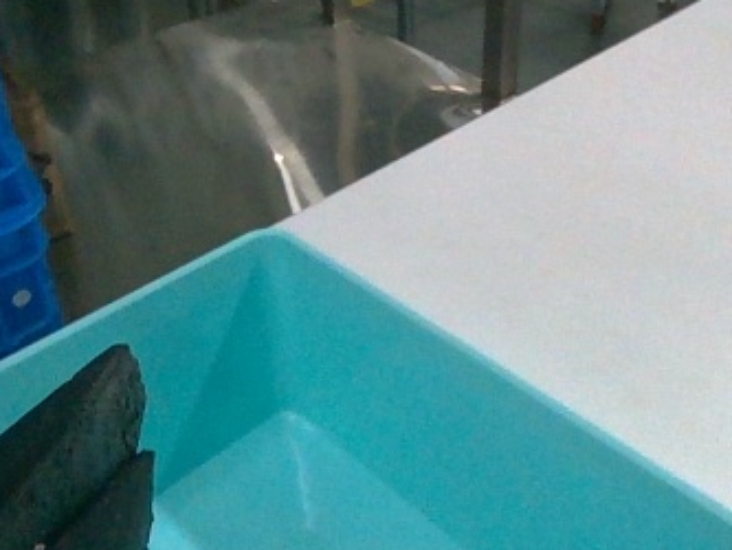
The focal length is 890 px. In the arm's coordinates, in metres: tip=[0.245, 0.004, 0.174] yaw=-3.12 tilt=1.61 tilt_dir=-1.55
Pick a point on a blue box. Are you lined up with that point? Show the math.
Blue box: at (440, 487)
Going straight down, the gripper lands: below the picture
Error right in the picture: about -0.007 m
Error up in the picture: about 0.172 m
Picture right, in the arm's axes = (cos(yaw), sin(yaw)) = (cos(-3.12), sin(-3.12)) = (-1.000, -0.022)
Picture up, in the arm's axes = (-sin(yaw), cos(yaw)) = (0.022, -1.000)
Move = error right * picture right + error up * picture up = -0.007 * (-1.000, -0.022) + 0.172 * (0.022, -1.000) = (0.011, -0.172) m
Goal = tip + move = (0.245, 0.004) + (0.011, -0.172) = (0.256, -0.168) m
Distance to move = sqrt(0.011^2 + (-0.172)^2) = 0.172 m
Lined up (within 0.02 m)? 0.172 >= 0.02, so no
